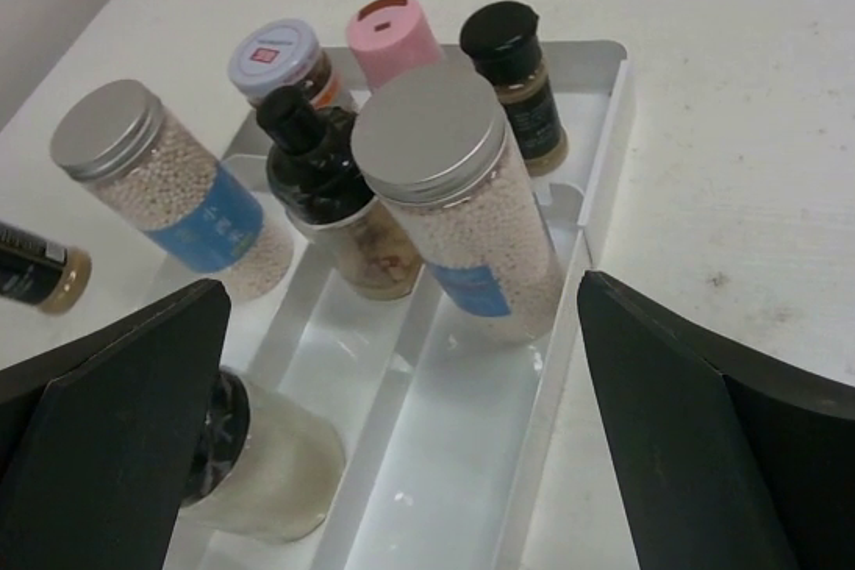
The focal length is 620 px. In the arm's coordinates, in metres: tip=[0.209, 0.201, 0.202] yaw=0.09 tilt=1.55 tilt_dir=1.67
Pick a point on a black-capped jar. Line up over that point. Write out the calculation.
Black-capped jar: at (500, 44)
Where the gripper would land: (553, 483)
Error right in the image ≈ 0.021 m, ignoring height (the point only appears left of the landing spot because of the viewpoint)
Error up in the image ≈ 0.178 m
Image right, in the arm's axes = (cos(yaw), sin(yaw)) = (cos(0.09), sin(0.09)) = (0.996, 0.090)
Image up, in the arm's axes = (-sin(yaw), cos(yaw)) = (-0.090, 0.996)
Move = error right × image right + error up × image up = 0.021 × (0.996, 0.090) + 0.178 × (-0.090, 0.996) = (0.005, 0.179) m
Goal = tip + move = (0.209, 0.201) + (0.005, 0.179) = (0.214, 0.380) m
Length of the move = √(0.005² + 0.179²) = 0.179 m
Lined up to begin with (within 0.02 m)? 0.179 ≥ 0.02, so no
